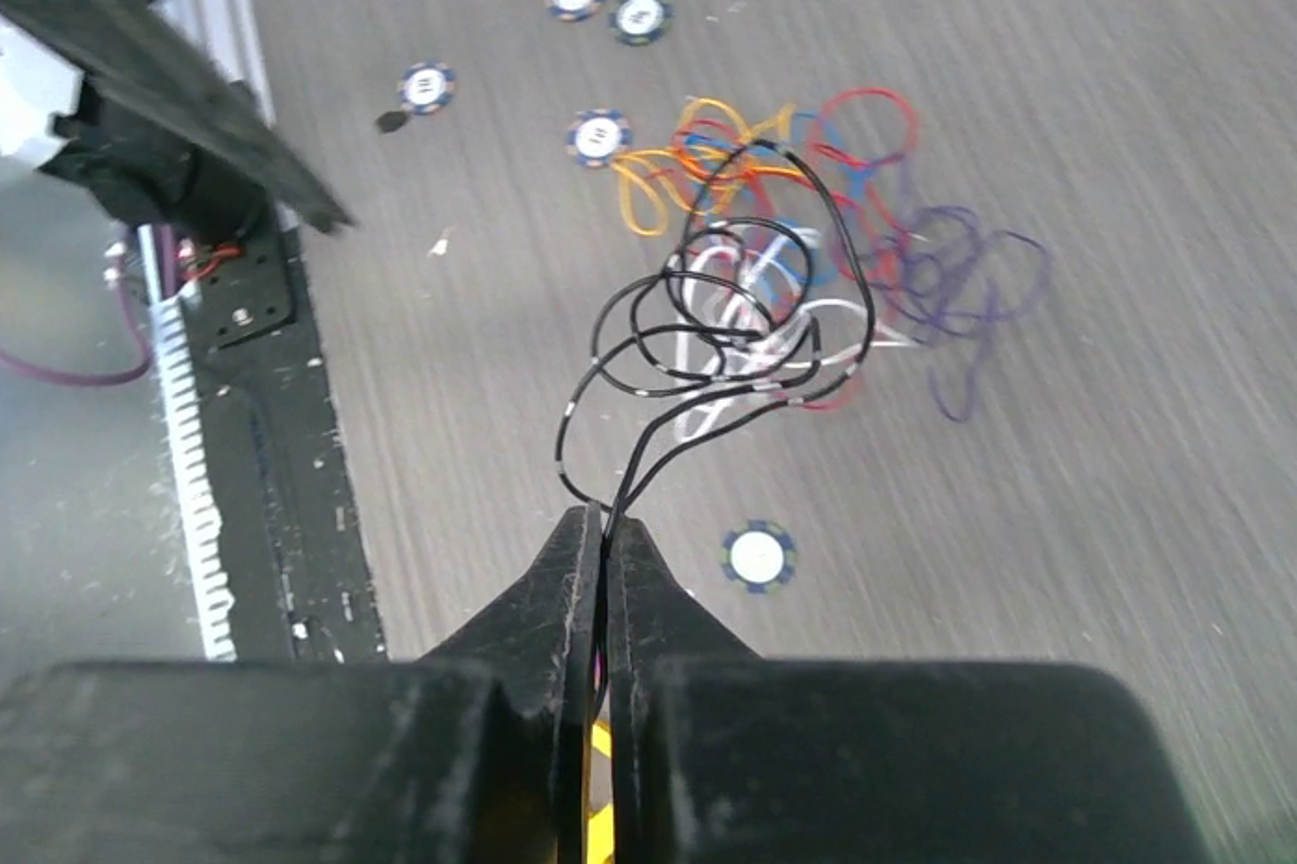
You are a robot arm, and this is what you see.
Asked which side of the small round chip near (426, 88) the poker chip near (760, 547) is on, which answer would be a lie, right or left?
left
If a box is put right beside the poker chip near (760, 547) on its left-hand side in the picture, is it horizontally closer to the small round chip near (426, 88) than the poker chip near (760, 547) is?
yes
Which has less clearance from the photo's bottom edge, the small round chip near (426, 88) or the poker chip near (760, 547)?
the poker chip
